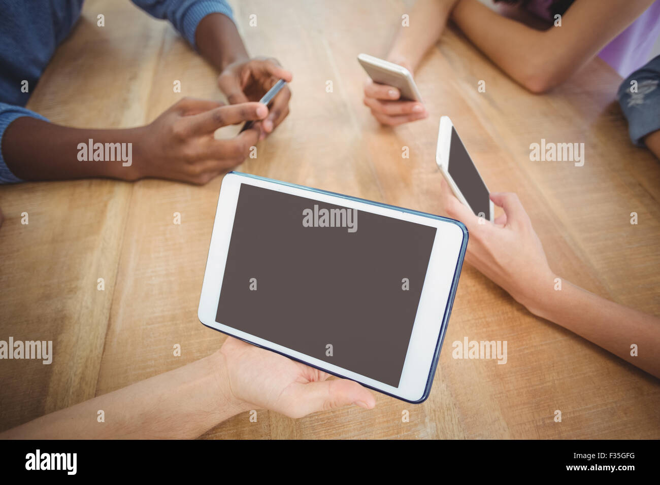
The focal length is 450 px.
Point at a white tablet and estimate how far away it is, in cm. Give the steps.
Pixel: (332, 281)
Edges: (211, 237), (448, 322)
Size in the image = sqrt((448 - 211)^2 + (322 - 237)^2) = 252 px
Actual size ≈ 20.3 cm
Distance from the camera = focal length * actual size / size in the image = 450 * 20.3 / 252 = 36.2 cm
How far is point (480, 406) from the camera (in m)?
0.40
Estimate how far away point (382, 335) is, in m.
0.36
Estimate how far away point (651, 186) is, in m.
0.53
